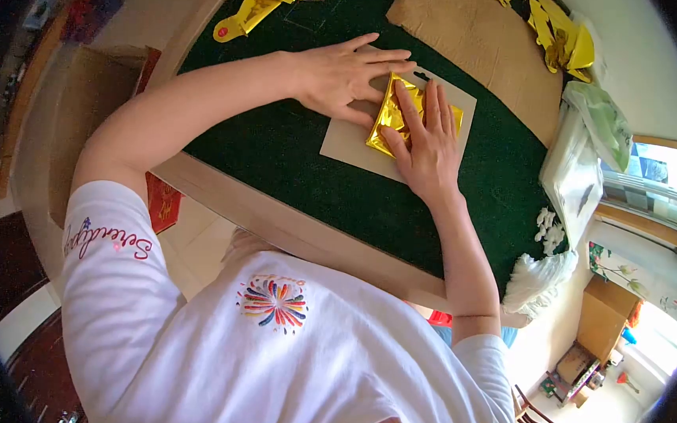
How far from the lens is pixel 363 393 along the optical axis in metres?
0.153

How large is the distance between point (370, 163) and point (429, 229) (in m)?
0.133

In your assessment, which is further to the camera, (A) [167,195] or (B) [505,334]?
(B) [505,334]

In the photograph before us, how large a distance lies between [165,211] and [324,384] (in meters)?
0.552

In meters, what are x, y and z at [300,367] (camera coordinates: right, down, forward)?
(-0.029, 0.118, 0.155)

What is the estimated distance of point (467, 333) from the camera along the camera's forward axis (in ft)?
0.950

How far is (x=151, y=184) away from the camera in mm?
423

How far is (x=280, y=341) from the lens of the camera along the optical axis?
0.531ft

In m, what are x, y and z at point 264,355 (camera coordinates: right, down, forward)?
(-0.052, 0.100, 0.140)

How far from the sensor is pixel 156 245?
0.493ft

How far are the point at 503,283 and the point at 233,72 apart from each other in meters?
0.555

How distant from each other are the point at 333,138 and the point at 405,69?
135 mm

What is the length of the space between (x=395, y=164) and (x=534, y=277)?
35.5 cm

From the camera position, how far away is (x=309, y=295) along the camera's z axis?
0.747 ft

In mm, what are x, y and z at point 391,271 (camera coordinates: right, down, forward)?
(73, 83, 324)

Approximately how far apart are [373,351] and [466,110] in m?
0.334

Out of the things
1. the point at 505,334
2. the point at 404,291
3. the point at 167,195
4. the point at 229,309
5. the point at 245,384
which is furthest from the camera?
the point at 505,334

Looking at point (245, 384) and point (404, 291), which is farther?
point (404, 291)

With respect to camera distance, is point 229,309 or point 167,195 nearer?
point 229,309

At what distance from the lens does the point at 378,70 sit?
25.6 cm

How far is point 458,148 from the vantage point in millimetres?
295

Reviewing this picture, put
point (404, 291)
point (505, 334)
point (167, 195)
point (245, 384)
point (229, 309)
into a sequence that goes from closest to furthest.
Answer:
point (245, 384) < point (229, 309) < point (404, 291) < point (167, 195) < point (505, 334)

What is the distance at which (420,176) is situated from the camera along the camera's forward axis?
0.275 m
